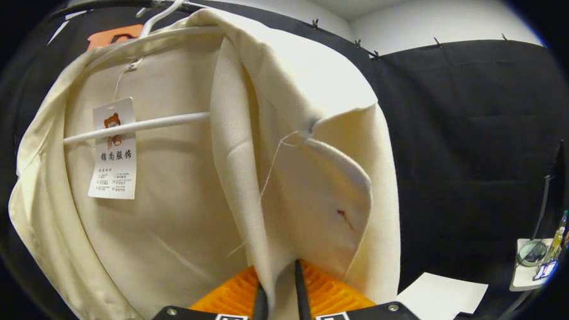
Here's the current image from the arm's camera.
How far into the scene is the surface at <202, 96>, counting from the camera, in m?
0.143 m.
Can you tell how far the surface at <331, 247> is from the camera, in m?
0.109 m.
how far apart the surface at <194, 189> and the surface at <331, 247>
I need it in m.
0.112 m.
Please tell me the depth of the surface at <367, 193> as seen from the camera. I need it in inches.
3.6 in.
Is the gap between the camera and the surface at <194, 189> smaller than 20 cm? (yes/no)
Yes.
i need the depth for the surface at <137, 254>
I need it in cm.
13.5 cm.
